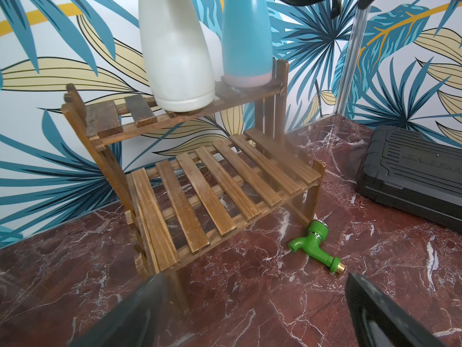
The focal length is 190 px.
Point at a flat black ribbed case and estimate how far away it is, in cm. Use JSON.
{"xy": [445, 186], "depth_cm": 42.1}
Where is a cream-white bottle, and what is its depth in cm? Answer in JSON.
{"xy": [176, 60], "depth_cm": 21.7}
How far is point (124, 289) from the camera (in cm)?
35.6
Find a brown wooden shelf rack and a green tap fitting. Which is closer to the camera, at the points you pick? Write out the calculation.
Brown wooden shelf rack: at (206, 186), depth ≈ 32.5 cm
Green tap fitting: at (314, 243), depth ≈ 38.8 cm
Compare the depths: 32.5 < 38.8
Closer: brown wooden shelf rack
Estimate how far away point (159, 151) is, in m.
0.545
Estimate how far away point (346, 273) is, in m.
0.368
